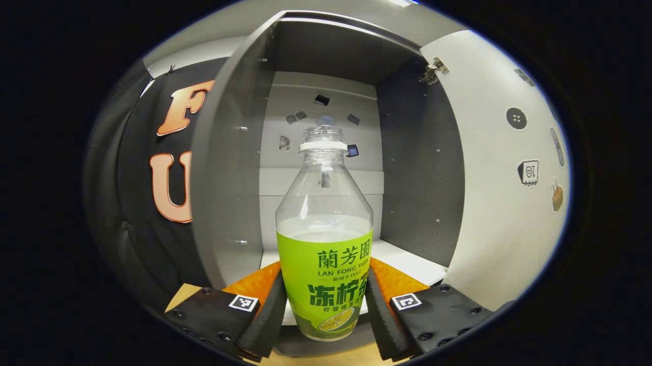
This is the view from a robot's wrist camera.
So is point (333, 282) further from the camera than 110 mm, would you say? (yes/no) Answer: No.
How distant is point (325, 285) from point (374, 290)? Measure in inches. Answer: 1.3 in.
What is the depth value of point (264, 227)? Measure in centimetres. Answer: 39.3 cm.
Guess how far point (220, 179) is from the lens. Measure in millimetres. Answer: 134 mm.
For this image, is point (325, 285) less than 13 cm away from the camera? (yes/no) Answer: Yes.
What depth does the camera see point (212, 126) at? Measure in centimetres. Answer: 10.2 cm.
